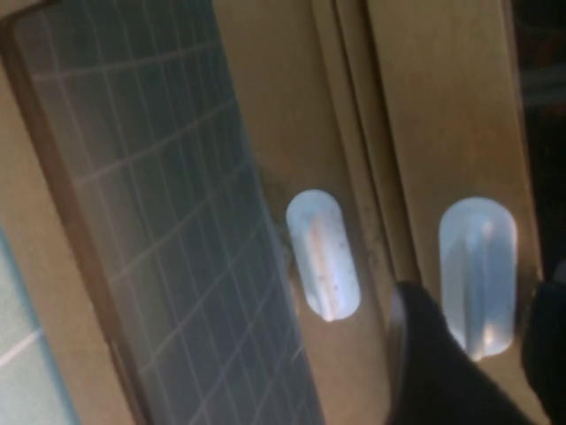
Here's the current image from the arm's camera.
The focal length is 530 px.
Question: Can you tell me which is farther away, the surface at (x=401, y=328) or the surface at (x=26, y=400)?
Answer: the surface at (x=26, y=400)

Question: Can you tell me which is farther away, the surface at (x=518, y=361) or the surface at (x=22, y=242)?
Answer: the surface at (x=22, y=242)

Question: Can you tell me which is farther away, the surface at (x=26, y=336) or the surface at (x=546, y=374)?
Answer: the surface at (x=26, y=336)

